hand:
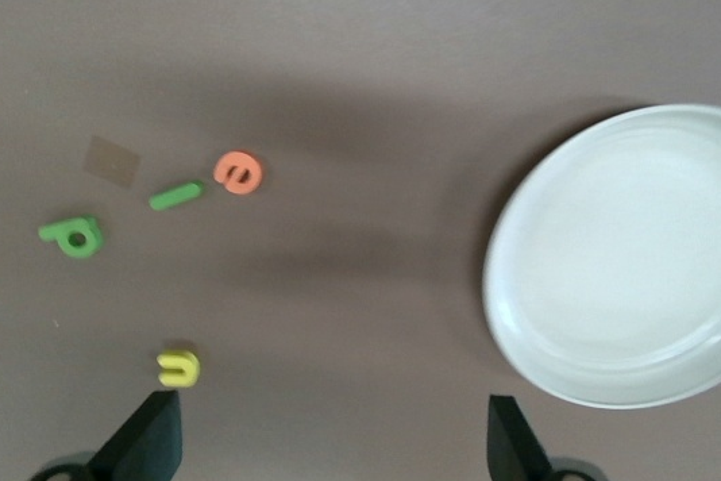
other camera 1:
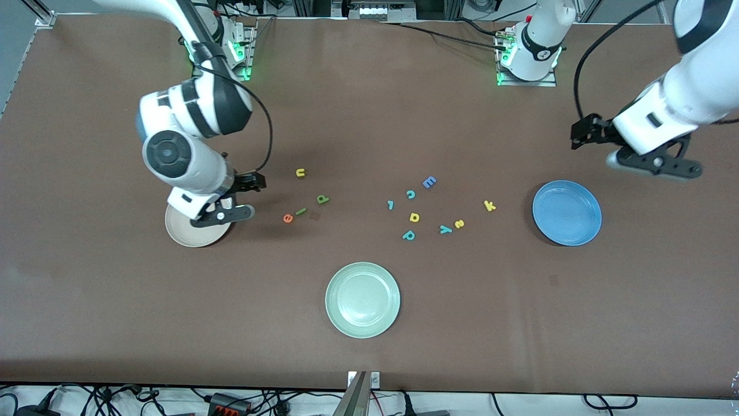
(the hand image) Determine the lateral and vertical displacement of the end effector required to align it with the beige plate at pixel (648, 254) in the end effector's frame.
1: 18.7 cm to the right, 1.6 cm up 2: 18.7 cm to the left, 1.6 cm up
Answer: 1: 18.7 cm to the right, 1.6 cm up
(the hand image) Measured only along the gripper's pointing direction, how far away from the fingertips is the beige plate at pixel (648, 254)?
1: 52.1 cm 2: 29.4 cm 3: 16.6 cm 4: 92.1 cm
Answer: 3: 16.6 cm
